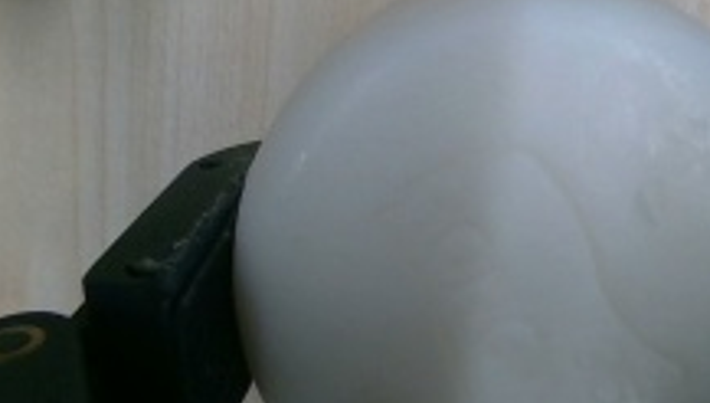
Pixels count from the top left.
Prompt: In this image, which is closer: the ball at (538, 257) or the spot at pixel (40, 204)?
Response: the ball at (538, 257)

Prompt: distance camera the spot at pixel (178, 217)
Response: approx. 3.1 inches

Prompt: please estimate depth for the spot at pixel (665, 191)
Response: approx. 2.5 inches

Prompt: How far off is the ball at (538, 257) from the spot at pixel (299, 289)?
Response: approx. 0.9 inches

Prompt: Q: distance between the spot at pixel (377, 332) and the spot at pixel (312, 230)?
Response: approx. 0.5 inches

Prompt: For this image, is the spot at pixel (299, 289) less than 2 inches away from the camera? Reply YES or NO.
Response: NO

